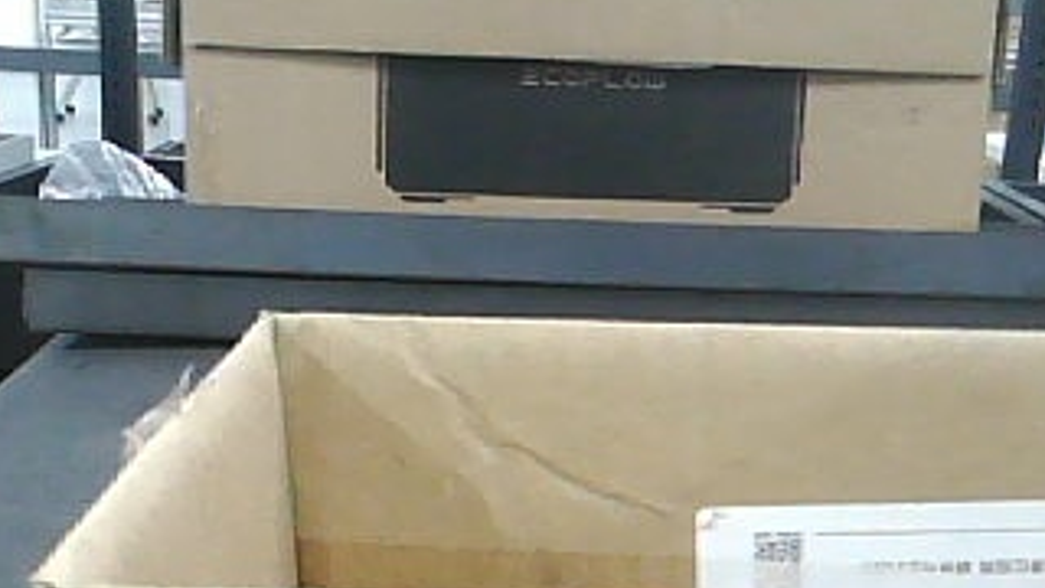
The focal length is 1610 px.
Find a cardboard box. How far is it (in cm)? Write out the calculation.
Position in the image: (546, 17)
Edge pixels: (182, 0), (995, 30)
Apparent size = √((995 - 182)² + (30 - 0)²) = 814 px
Actual size ≈ 48.4 cm
Distance = focal length × actual size / apparent size = 1610 × 48.4 / 814 = 95.7 cm
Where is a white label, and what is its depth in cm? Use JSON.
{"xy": [916, 556], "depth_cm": 33.7}
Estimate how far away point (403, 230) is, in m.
0.953
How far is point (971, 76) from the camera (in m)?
0.984
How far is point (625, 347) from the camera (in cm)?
34.3
